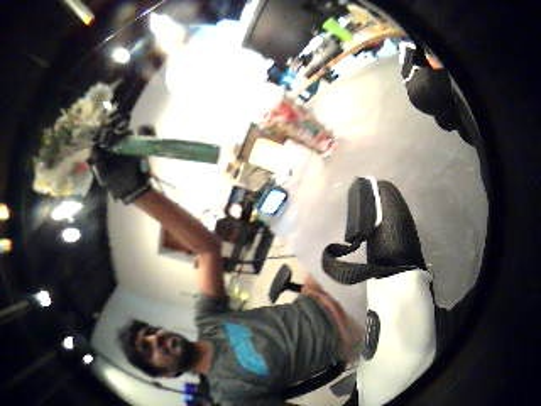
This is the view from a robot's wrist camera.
Query: Judge whether point (360, 301) lies more than 90 millimeters away from the camera. (Y/N)
Result: Y
Query: Estimate the camera's range to point (350, 158). (in millimetres)
Result: approximately 287 millimeters
Query: Which one's nearer, point (360, 156) or point (301, 318)?
Result: point (360, 156)
Query: Point (323, 217) — depth? (in millimetres)
Result: approximately 337 millimeters
Query: What is the distance between the camera and point (311, 129)? (in millimetres)
Result: approximately 313 millimeters
Query: what is distance of point (352, 158) to the camera
(in millimetres)
Result: approximately 282 millimeters
